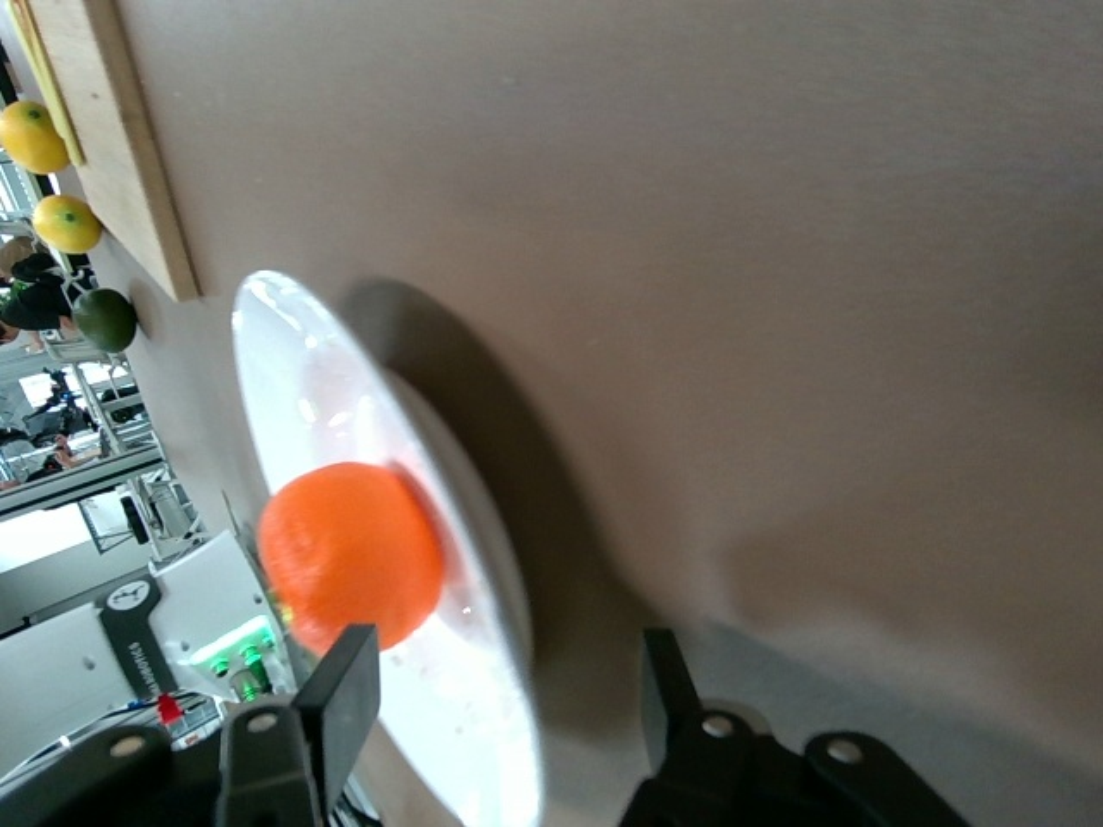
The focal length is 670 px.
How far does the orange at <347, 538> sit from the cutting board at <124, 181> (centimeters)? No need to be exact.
Just about 40 cm.

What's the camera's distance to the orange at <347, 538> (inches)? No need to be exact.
The camera is 9 in from the orange at <347, 538>.

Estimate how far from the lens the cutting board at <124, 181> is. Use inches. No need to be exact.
Maybe 19 in.

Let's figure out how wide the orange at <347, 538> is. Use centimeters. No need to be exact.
Somewhere near 6 cm.

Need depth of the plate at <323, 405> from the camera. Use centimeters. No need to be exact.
It's 27 cm away.

